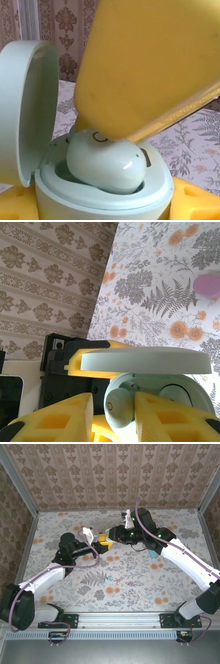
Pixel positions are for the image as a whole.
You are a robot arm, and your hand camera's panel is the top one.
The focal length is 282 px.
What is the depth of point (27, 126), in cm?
8.9
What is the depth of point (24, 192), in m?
0.076
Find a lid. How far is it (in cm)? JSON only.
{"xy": [17, 115], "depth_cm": 6.0}
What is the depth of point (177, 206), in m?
0.069
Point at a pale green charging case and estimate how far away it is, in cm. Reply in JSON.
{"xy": [99, 211], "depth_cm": 6.3}
